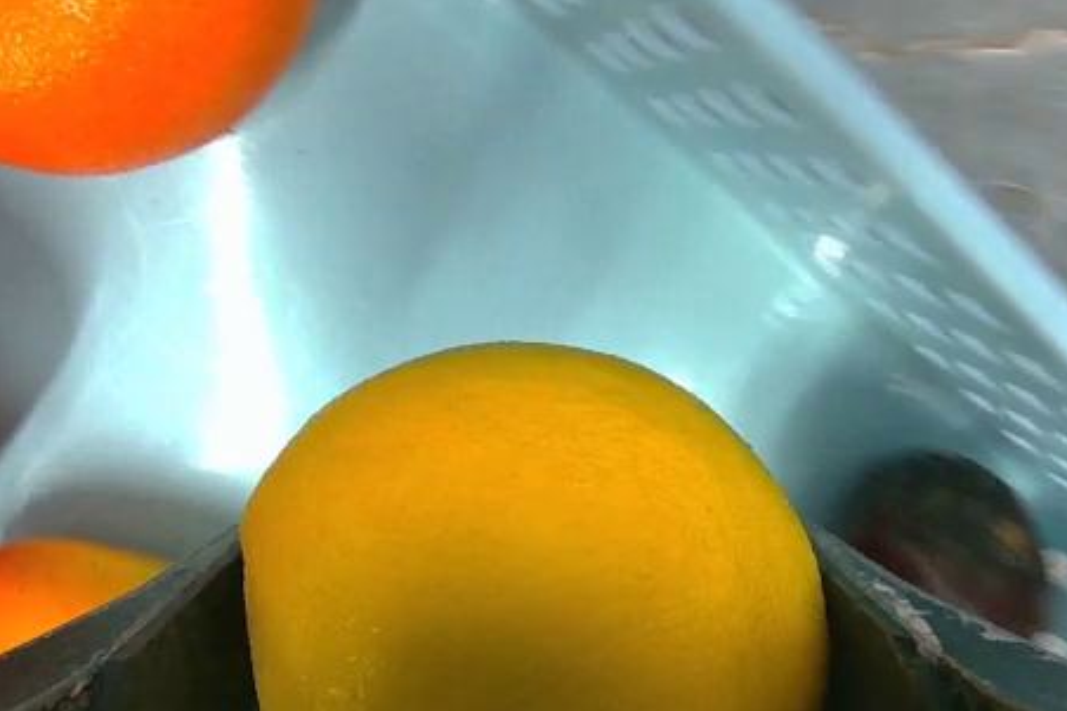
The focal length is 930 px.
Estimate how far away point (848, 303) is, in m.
0.196
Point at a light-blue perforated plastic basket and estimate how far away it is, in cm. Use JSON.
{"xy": [553, 126], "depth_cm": 18.3}
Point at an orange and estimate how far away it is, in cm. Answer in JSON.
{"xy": [537, 601], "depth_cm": 9.4}
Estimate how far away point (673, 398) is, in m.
0.110
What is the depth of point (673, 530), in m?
0.098
